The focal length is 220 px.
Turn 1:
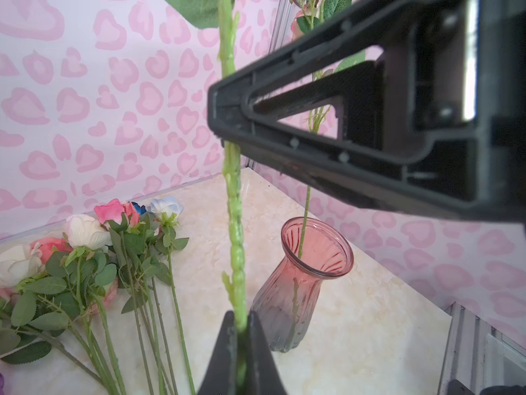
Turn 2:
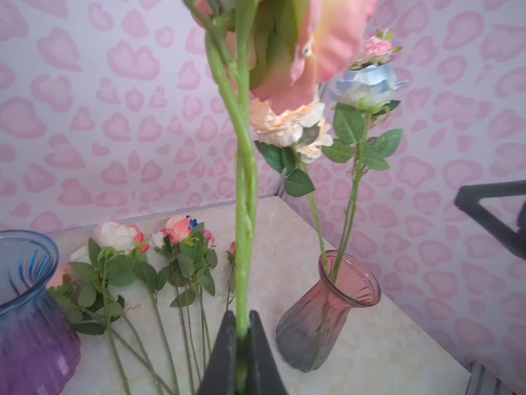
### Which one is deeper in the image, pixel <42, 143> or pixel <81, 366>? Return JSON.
{"estimate": "pixel <42, 143>"}

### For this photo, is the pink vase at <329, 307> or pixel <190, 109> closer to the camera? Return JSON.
{"estimate": "pink vase at <329, 307>"}

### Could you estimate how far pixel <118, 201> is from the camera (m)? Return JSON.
{"estimate_m": 0.560}

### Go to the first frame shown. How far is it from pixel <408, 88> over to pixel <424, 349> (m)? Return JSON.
{"estimate_m": 0.591}

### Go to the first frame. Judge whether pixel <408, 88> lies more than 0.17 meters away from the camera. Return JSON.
{"estimate": false}

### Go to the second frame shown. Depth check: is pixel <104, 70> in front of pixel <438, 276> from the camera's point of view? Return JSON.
{"estimate": true}

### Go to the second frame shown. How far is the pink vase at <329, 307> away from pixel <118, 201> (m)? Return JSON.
{"estimate_m": 0.554}

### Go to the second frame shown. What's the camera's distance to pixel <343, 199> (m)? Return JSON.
{"estimate_m": 0.826}

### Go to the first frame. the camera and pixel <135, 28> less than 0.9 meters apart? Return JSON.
{"estimate": true}

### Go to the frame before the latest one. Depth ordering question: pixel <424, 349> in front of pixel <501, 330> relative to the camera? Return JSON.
{"estimate": true}

